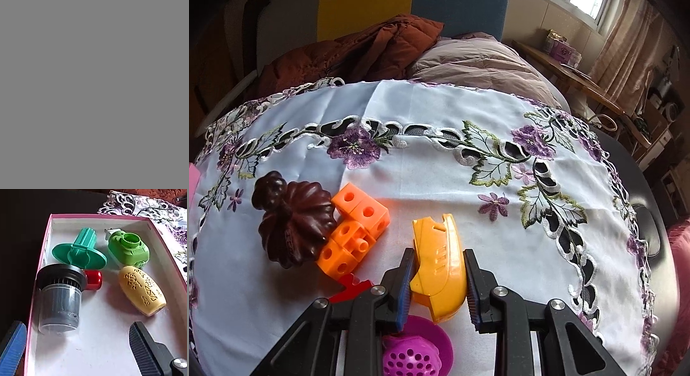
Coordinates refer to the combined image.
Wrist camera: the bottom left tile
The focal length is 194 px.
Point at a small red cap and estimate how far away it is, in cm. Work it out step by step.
Pixel: (93, 279)
Endpoints: (92, 269), (94, 290)
Size in pixels = √((94 − 92)² + (290 − 269)²) = 21 px
Real size ≈ 2.6 cm
Depth = focal length × real size ÷ size in pixels = 194 × 2.6 ÷ 21 = 24.0 cm
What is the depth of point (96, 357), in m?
0.190
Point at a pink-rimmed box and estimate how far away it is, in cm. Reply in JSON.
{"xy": [113, 346], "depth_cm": 19.9}
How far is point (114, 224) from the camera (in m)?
0.349
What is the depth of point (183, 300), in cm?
22.8
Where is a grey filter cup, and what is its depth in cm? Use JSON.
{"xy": [59, 304], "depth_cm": 19.0}
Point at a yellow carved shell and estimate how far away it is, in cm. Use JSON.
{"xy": [142, 295], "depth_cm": 22.0}
